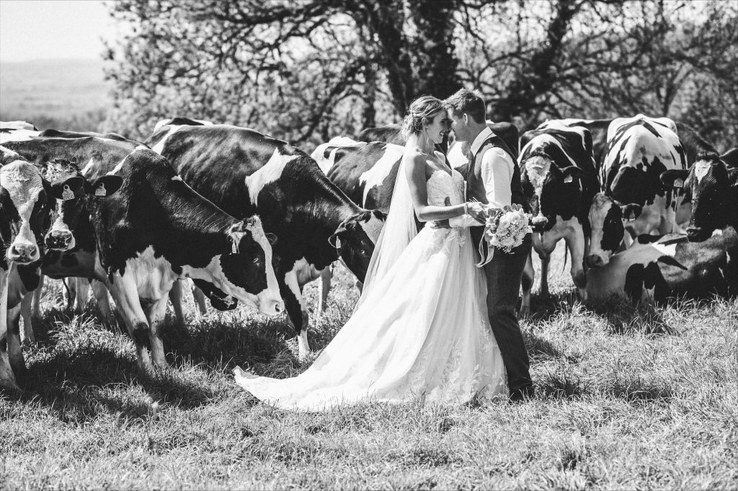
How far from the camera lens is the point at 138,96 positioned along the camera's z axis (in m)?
32.6

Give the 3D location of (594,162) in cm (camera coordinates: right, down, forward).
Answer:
(341, -125, 2195)

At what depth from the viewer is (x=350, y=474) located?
9016 mm

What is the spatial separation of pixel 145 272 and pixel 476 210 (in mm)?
4321

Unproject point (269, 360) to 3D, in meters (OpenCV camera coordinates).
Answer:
(-0.98, 1.13, 14.27)

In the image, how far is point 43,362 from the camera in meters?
13.6

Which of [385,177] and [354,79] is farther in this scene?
[354,79]

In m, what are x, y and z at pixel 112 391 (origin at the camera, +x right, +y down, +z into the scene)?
(-2.13, 1.21, 12.08)

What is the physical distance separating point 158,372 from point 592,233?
22.7 feet

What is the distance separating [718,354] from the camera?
12.9 metres

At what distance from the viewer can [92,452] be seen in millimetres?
9945

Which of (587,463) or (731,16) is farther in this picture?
(731,16)

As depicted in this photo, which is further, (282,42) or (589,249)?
(282,42)

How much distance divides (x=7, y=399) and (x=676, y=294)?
7818 mm

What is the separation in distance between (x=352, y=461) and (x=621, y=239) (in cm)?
932

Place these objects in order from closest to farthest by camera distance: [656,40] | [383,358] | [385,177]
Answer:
[383,358] < [385,177] < [656,40]

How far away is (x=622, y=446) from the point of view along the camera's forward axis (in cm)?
949

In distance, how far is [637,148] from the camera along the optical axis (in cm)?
2080

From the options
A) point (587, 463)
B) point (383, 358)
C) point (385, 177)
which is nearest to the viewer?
point (587, 463)

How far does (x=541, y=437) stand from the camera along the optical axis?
980cm

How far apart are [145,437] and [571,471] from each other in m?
3.17

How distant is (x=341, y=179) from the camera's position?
18.8 m

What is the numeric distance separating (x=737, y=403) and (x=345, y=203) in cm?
592
